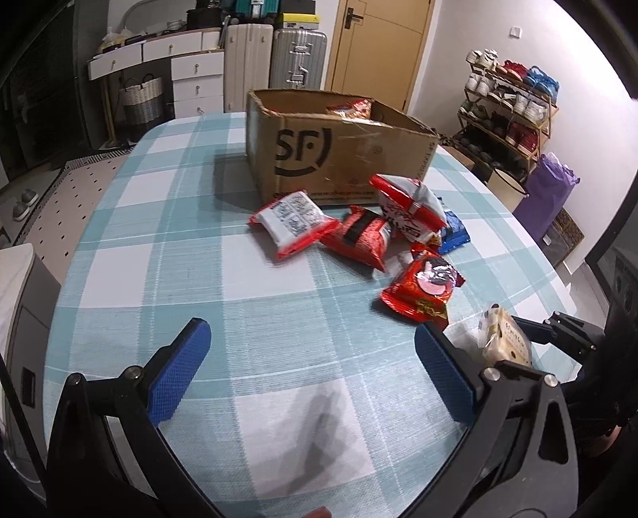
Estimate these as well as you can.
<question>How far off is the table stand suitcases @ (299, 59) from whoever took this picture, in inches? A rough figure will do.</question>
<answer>about 61 inches</answer>
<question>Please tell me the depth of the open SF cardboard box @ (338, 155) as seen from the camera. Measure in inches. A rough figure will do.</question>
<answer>about 12 inches</answer>
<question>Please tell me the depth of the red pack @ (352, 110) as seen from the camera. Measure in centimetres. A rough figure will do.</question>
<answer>about 38 centimetres</answer>
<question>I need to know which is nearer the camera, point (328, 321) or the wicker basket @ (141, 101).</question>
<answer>point (328, 321)</answer>
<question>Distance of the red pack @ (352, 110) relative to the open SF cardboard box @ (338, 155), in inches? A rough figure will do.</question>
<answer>about 6 inches</answer>
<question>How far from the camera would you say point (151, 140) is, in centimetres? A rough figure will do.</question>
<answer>about 49 centimetres</answer>
